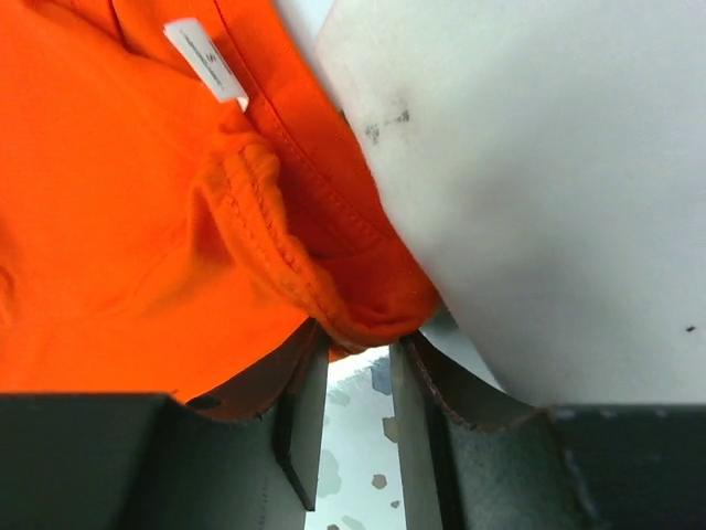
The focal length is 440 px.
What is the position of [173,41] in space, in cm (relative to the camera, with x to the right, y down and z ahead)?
(-5.2, -6.4, 11.9)

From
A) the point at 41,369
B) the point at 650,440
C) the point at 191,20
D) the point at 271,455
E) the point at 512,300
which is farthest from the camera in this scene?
the point at 41,369

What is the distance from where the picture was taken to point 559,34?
7.0 cm

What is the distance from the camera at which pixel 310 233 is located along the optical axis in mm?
147

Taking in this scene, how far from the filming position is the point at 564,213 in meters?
0.076

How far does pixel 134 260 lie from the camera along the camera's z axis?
0.585 ft

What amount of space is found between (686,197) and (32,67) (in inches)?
8.22

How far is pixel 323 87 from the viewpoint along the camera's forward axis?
0.136 metres

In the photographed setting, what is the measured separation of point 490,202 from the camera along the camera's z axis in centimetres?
8.2

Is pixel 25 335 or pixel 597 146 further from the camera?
pixel 25 335

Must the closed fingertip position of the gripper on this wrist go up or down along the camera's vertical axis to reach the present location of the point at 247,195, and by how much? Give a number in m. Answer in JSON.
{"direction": "up", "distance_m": 0.041}

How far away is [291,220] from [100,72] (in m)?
0.088

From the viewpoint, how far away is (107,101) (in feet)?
0.517

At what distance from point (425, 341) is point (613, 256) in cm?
5.2

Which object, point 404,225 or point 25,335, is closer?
point 404,225

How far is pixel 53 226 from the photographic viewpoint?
0.617 ft

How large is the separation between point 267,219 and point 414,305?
5.2 centimetres

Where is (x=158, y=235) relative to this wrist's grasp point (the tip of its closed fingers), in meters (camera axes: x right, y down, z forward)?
(-0.080, -0.032, 0.023)

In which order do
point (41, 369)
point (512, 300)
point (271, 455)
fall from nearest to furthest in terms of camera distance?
point (271, 455)
point (512, 300)
point (41, 369)

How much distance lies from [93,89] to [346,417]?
6.23 inches

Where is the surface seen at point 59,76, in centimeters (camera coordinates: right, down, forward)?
(-11.3, -7.3, 16.0)

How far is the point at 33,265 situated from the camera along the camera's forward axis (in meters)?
0.196

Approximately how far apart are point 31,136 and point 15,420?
191mm

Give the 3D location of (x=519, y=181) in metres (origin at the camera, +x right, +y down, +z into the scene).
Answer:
(0.028, -0.016, 0.078)

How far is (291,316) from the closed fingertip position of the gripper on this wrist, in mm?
26

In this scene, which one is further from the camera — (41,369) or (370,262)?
(41,369)

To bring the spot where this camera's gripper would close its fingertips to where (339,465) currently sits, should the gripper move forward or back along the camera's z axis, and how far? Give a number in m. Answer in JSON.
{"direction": "forward", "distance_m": 0.038}
